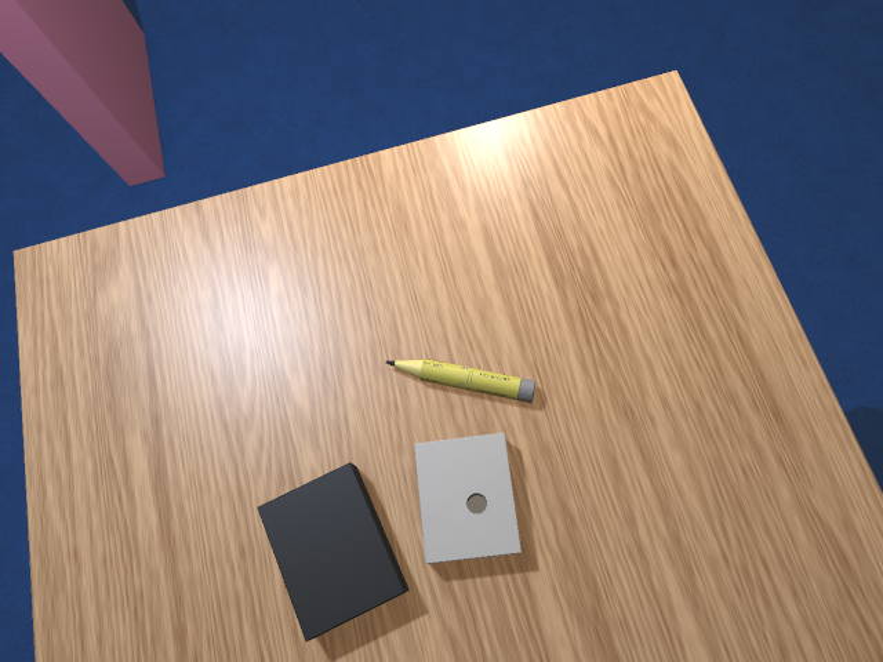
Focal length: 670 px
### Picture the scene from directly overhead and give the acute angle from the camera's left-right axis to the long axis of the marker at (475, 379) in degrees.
13

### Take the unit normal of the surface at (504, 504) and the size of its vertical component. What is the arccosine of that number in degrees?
0

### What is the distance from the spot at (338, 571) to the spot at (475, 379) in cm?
17

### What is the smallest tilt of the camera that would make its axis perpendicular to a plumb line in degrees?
71

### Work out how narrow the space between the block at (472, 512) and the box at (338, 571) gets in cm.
2

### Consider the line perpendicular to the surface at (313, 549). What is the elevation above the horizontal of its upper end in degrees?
90

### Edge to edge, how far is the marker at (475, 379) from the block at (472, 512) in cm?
3

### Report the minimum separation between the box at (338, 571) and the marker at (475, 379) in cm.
8

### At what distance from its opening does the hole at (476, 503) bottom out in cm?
2

